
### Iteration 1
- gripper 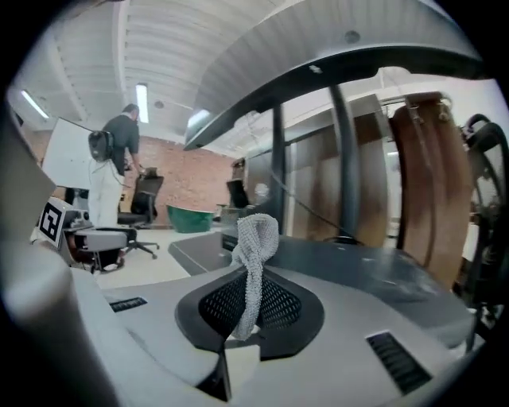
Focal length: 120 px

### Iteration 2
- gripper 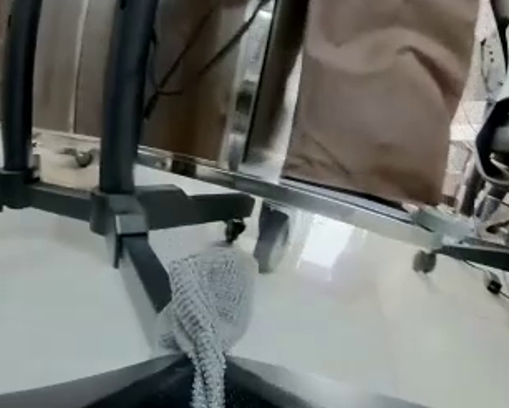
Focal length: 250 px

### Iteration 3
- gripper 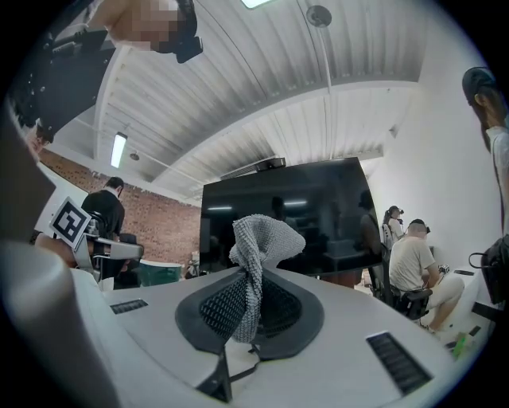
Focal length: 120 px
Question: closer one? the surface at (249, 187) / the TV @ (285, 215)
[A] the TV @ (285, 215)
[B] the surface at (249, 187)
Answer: A

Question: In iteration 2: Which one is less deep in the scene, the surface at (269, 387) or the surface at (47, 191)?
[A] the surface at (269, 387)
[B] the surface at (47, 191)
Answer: A

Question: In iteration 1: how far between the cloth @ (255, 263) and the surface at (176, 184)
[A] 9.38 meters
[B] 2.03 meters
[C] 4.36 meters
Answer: C

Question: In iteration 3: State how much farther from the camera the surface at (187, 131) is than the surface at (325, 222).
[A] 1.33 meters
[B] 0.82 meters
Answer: A

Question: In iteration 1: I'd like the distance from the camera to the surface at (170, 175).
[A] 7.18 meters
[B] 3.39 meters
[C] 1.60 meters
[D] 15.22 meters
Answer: B

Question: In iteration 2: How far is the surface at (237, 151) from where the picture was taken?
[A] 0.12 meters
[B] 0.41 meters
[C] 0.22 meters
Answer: B

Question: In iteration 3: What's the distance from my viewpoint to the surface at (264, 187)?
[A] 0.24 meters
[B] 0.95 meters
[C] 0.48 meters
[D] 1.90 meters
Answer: B

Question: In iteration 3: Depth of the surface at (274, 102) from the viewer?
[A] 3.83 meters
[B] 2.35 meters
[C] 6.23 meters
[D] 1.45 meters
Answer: D

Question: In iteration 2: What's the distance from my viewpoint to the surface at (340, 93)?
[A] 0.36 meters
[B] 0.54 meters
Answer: A

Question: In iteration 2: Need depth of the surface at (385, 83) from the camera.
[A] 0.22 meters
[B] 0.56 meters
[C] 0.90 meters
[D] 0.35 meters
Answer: D

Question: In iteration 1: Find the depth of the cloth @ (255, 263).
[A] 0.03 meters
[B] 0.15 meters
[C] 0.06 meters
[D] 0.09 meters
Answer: D

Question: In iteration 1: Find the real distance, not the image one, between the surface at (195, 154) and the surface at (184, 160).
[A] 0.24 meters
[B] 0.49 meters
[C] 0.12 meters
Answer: B

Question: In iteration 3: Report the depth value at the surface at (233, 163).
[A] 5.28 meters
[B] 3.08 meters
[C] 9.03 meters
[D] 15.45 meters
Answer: B

